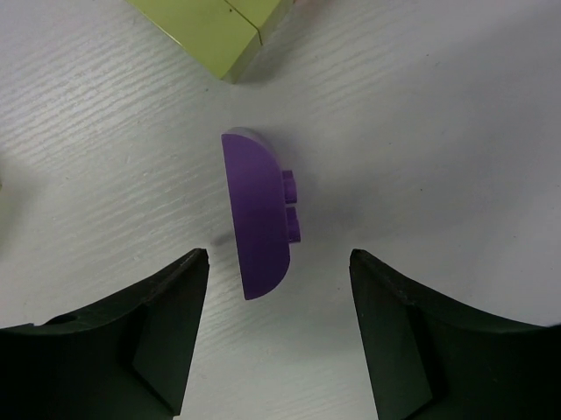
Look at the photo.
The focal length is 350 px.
the table at (438, 131) camera distance (centimeters) = 15
more distant: the spot at pixel (316, 53) or the spot at pixel (118, 402) = spot at pixel (316, 53)
the purple lego at (259, 219) camera distance (centimeters) = 12
